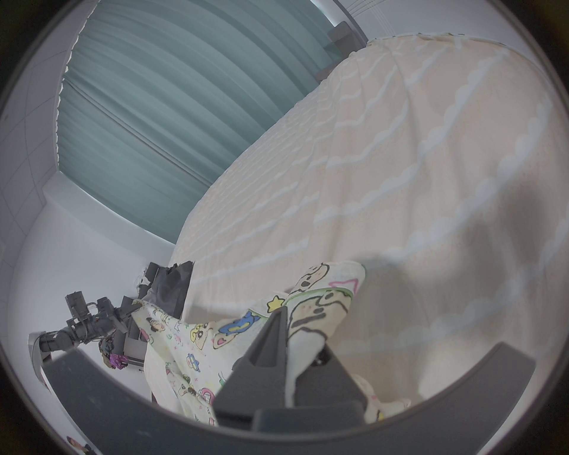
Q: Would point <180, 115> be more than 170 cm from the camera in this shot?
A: No.
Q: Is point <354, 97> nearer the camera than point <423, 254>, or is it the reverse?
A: Point <423, 254>.
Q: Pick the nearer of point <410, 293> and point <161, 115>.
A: Point <410, 293>.
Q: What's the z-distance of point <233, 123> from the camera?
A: 107.6 cm.
